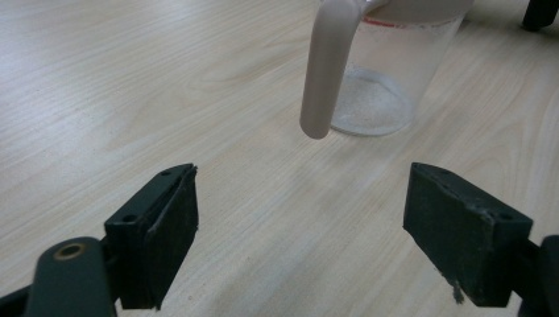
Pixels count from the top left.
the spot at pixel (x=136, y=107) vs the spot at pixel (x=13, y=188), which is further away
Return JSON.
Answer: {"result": "spot at pixel (x=136, y=107)"}
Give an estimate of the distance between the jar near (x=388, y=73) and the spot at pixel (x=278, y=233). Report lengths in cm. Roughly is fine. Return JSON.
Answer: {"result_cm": 10}
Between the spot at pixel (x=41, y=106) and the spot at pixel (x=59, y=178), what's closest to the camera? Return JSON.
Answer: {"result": "spot at pixel (x=59, y=178)"}
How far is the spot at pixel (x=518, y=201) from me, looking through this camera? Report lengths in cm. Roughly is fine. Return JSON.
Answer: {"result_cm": 16}
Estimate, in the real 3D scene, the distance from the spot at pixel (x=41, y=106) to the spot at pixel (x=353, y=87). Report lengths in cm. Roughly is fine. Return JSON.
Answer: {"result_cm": 22}
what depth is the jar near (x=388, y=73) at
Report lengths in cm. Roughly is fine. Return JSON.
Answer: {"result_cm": 15}
